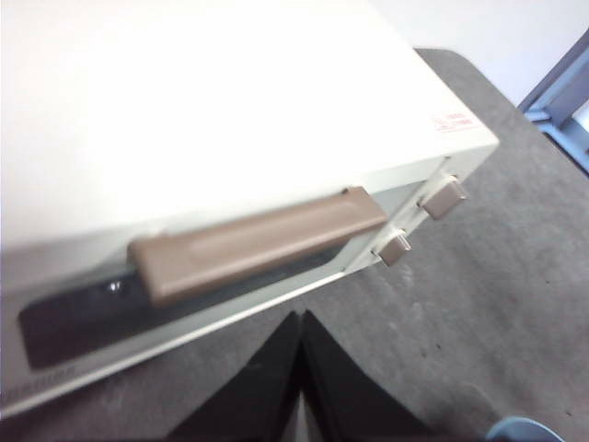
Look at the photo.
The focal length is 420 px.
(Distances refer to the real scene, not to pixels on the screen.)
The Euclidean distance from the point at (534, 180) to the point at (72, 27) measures 77.3 cm.
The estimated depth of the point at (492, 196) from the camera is 67.8 cm.
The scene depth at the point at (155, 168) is 17.7 cm.
